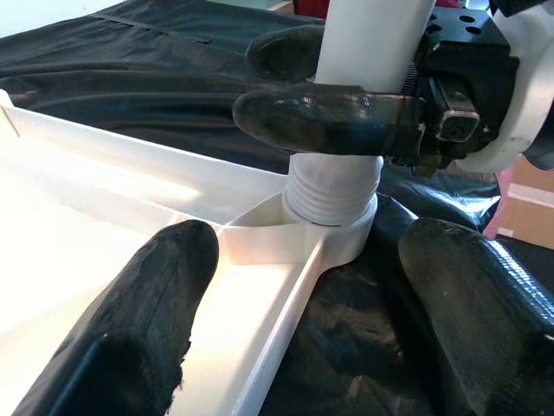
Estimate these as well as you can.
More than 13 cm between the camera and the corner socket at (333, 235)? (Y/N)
Y
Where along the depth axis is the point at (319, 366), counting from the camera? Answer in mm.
173
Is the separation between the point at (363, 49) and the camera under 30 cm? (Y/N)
Y
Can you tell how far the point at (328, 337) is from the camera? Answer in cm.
18.2
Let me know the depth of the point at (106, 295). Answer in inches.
2.5
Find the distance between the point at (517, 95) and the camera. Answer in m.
0.119
